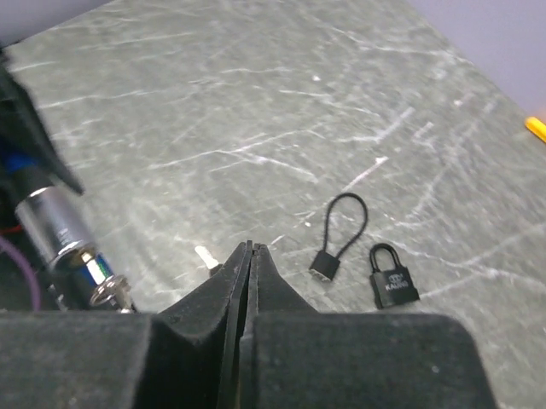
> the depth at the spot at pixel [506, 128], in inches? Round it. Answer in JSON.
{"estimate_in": 25}
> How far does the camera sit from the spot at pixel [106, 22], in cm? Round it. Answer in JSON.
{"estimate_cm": 62}
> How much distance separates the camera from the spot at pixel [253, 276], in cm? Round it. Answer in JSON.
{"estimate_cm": 10}
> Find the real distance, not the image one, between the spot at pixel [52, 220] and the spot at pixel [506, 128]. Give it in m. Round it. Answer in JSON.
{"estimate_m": 0.71}
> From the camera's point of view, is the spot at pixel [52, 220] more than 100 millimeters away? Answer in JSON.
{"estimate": true}
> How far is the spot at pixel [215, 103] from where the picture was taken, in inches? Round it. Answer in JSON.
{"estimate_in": 23}
